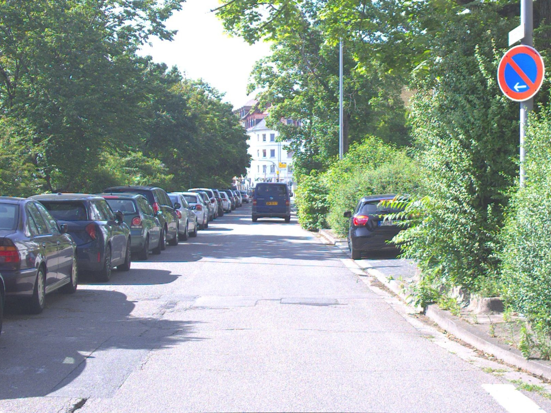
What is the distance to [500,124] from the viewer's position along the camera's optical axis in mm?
13119

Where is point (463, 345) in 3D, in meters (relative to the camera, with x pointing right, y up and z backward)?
(1.91, -1.41, -11.99)

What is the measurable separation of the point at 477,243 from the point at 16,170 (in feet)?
48.3

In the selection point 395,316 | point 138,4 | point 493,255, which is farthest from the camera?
point 138,4

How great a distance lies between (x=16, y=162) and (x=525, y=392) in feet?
63.8

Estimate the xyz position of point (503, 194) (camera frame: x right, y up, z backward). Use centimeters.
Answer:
(260, 13, -1344)

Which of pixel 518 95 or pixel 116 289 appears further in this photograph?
pixel 116 289

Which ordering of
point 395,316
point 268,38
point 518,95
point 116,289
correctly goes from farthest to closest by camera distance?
1. point 268,38
2. point 116,289
3. point 395,316
4. point 518,95

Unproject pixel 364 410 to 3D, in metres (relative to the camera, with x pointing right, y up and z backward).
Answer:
(0.62, -1.41, -8.21)

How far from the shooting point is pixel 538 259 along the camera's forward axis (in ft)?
35.0

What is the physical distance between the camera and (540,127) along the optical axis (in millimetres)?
12396

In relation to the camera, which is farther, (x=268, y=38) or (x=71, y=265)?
(x=268, y=38)

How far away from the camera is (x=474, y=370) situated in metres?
10.1

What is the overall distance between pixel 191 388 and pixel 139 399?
1.72 ft

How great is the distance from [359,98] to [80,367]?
132 feet

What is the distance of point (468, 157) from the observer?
13.5m

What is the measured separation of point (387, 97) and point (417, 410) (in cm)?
4053

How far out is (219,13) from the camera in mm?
17492

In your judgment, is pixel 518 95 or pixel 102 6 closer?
pixel 518 95

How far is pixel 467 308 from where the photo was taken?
522 inches

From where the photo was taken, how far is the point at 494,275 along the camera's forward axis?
1379 centimetres

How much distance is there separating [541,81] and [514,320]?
10.5 ft

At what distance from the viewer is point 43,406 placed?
833 cm
